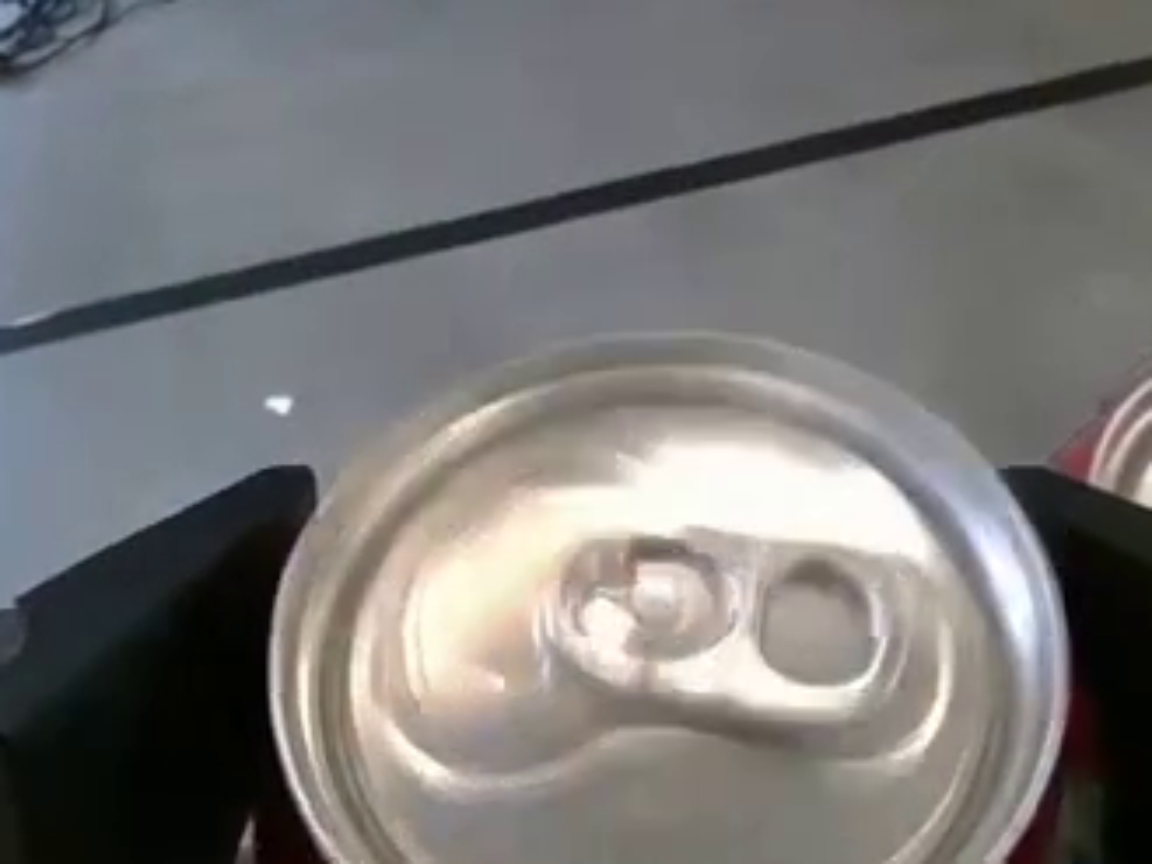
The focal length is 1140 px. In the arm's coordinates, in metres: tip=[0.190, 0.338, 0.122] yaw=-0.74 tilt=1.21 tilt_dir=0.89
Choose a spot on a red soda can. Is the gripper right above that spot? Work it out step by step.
Red soda can: pixel (663, 631)
Going straight down, the gripper lands at: (673, 522)
Gap right in the picture ~ 0.000 m
Gap up in the picture ~ -0.023 m
Picture right, in the arm's axes = (cos(yaw), sin(yaw)) = (cos(-0.74), sin(-0.74)) = (0.738, -0.674)
Picture up, in the arm's axes = (-sin(yaw), cos(yaw)) = (0.674, 0.738)
Move = gap right * picture right + gap up * picture up = 0.000 * (0.738, -0.674) + (-0.023) * (0.674, 0.738) = (-0.016, -0.017) m
Goal = tip + move = (0.190, 0.338) + (-0.016, -0.017) = (0.174, 0.321) m
Length of the move = sqrt((-0.016)**2 + (-0.017)**2) = 0.023 m
Lined up (within 0.02 m)? 0.023 >= 0.02, so no
